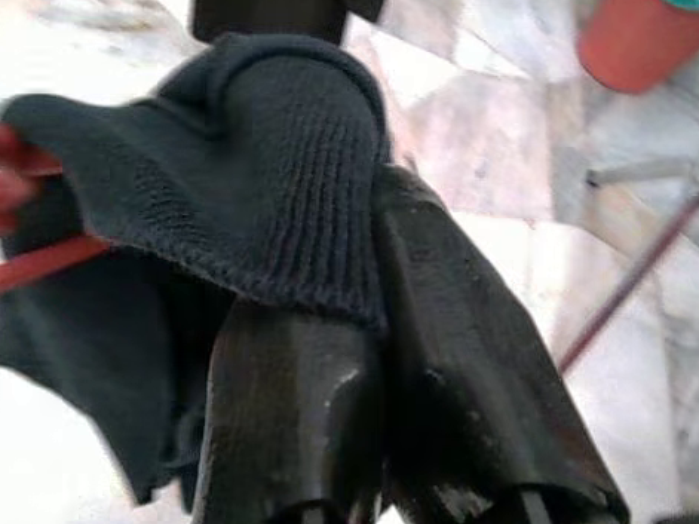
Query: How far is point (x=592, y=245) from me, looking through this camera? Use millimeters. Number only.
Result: 1032
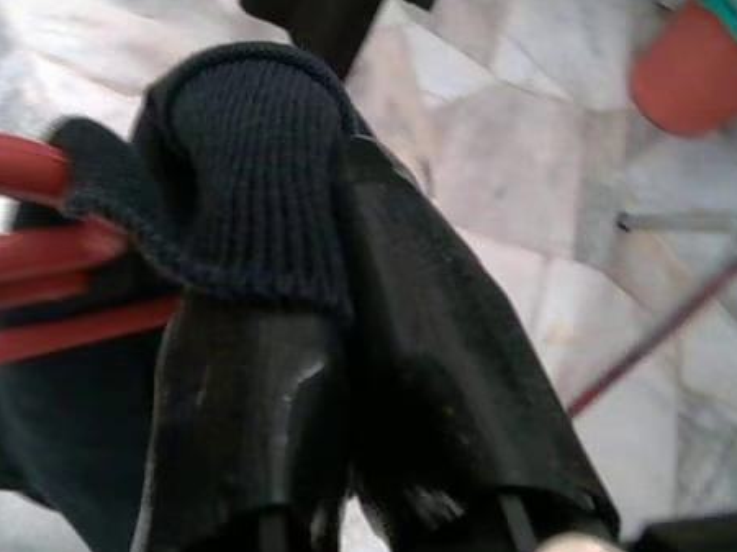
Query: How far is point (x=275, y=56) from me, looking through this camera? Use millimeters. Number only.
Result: 78
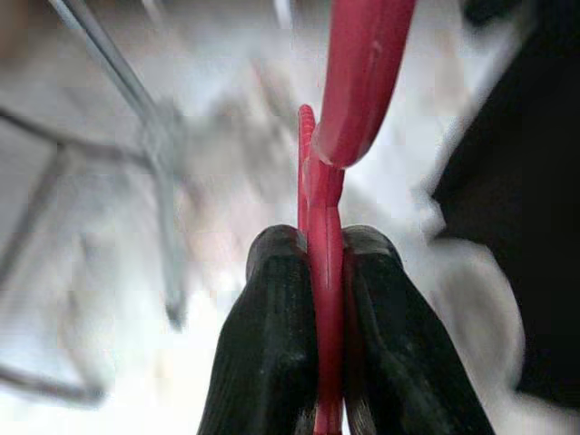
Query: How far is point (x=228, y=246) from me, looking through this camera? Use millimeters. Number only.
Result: 763
